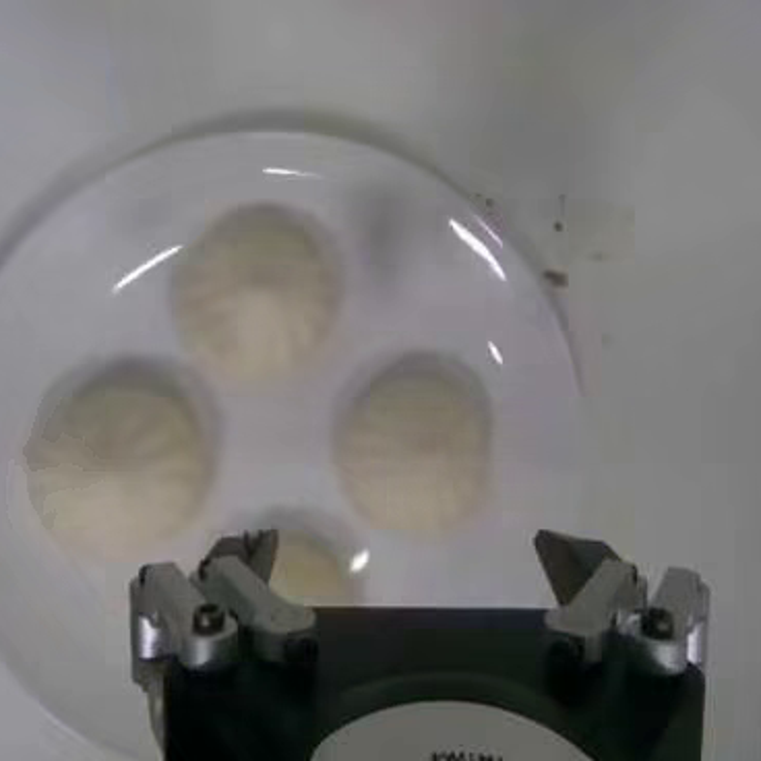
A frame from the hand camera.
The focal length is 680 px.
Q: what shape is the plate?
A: Round
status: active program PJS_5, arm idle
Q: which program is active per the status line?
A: PJS_5
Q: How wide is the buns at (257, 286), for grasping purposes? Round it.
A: 4 inches.
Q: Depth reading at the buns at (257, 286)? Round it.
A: 14 inches.
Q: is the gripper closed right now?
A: No, its fingers are spread apart.
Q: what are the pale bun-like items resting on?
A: They are sitting on a white plate.
